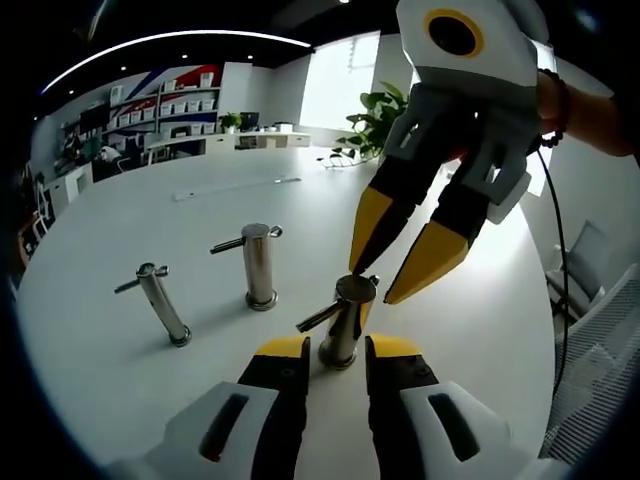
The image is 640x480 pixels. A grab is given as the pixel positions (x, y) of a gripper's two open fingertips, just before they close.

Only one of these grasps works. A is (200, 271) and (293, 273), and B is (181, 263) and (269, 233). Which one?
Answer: A

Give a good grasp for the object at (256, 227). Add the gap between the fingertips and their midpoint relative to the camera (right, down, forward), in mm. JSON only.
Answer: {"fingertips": [[233, 251], [285, 287]], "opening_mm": 58, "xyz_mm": [-54, 18, 143]}

